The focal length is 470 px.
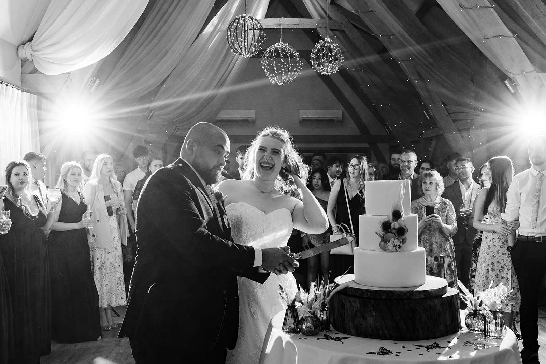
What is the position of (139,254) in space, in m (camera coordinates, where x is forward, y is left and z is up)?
(1.75, 0.50, -0.27)

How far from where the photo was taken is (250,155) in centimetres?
248

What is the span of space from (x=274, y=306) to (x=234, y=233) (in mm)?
394

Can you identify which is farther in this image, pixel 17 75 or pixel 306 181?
pixel 17 75

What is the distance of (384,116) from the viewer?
10.7 meters

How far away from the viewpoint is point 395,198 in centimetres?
176

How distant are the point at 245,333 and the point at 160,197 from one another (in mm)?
800

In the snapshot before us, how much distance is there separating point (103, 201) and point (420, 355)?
357cm

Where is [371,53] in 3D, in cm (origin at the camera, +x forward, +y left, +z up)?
(843, -176, 230)

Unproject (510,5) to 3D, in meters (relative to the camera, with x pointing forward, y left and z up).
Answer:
(3.53, -1.78, 1.32)

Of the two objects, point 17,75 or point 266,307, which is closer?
point 266,307

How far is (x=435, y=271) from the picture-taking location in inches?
141

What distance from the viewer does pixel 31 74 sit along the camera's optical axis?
4184 mm

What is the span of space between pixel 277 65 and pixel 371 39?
4104 millimetres

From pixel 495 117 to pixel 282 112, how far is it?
7679mm

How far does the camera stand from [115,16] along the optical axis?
11.3 ft

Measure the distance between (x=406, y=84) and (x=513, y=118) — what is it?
3393 mm

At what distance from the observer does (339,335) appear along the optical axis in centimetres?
167

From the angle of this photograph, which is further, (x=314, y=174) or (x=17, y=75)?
(x=314, y=174)

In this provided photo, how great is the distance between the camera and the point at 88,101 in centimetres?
474

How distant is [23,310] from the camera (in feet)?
10.9

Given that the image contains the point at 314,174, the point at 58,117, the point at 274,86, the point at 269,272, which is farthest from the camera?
the point at 274,86

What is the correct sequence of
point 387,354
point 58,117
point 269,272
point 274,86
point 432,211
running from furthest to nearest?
1. point 274,86
2. point 58,117
3. point 432,211
4. point 269,272
5. point 387,354
